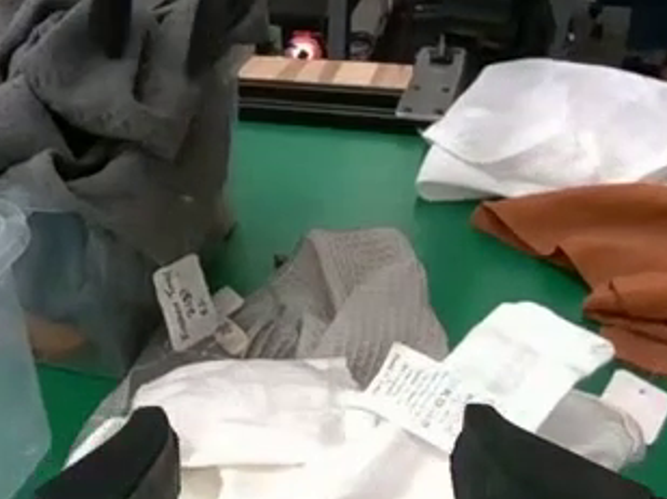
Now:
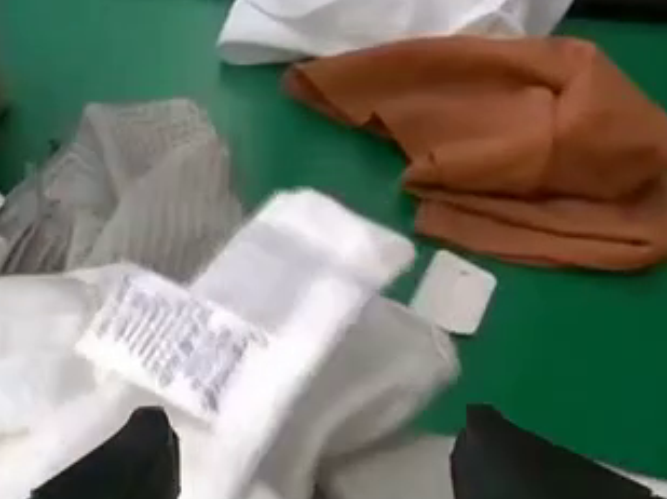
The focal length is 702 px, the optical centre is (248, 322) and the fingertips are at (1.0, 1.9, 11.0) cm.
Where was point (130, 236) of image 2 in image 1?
[349, 335]
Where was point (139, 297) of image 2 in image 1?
[404, 365]
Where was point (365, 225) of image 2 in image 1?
[575, 329]
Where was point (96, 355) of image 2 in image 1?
[371, 405]
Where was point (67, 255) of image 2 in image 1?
[297, 347]
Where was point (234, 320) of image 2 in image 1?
[476, 388]
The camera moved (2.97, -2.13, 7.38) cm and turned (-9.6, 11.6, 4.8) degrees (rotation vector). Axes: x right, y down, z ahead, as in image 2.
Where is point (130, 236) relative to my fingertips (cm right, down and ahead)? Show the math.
Same point in image 1: (349, 335)
Lens distortion: small
Corrected for the turn = (349, 335) rotated by (9.6, -11.6, -4.8) degrees = (202, 214)
Parallax in x = 202 - 130 = 72 px
Pixels from centre = 202 - 248 = -46 px
Depth = (focal length * move right - pixels from centre * move ahead) / parallax = (702 * 2.97 - (-46) * 7.38) / 72 = (2084.94 - (-339.48)) / 72 = 2424.42 / 72 = 33.7 cm
Right of the camera = (x - centre x) * depth / focal length = (130 - 248) * 33.7 / 702 = -5.7 cm
Down from the camera = (y - centre y) * depth / focal length = (236 - 322) * 33.7 / 702 = -4.1 cm
Offset = (right, down, depth) - fingertips = (-5.7, -4.1, 33.7) - (1.0, 1.9, 11.0) = (-6.7, -6.0, 22.7) cm
Between the fingers? no
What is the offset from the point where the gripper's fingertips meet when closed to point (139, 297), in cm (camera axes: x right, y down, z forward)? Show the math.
Same point in image 1: (404, 365)
Lens distortion: small
Corrected for the turn = (404, 365) rotated by (9.6, -11.6, -4.8) degrees = (258, 240)
Parallax in x = 258 - 139 = 119 px
Pixels from centre = 258 - 248 = 10 px
Depth = (focal length * move right - pixels from centre * move ahead) / parallax = (702 * 2.97 - 10 * 7.38) / 119 = (2084.94 - 73.8) / 119 = 2011.14 / 119 = 16.9 cm
Right of the camera = (x - centre x) * depth / focal length = (139 - 248) * 16.9 / 702 = -2.6 cm
Down from the camera = (y - centre y) * depth / focal length = (297 - 322) * 16.9 / 702 = -0.6 cm
Offset = (right, down, depth) - fingertips = (-2.6, -0.6, 16.9) - (1.0, 1.9, 11.0) = (-3.6, -2.5, 5.9) cm
Between the fingers? no
